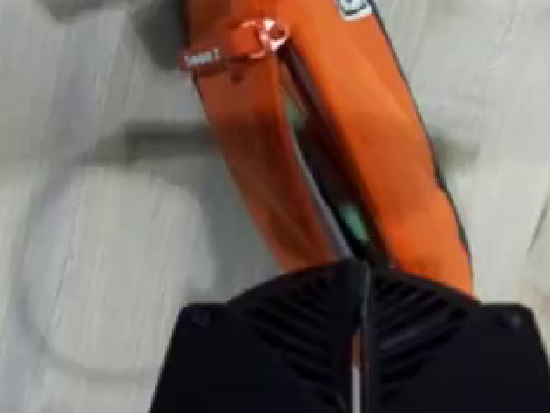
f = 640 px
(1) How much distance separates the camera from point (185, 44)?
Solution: 0.309 metres
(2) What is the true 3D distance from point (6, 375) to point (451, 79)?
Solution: 0.269 metres
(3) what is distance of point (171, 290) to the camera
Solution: 0.330 metres
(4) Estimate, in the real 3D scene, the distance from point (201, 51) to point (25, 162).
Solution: 0.121 metres
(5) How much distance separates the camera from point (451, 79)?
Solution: 0.314 metres
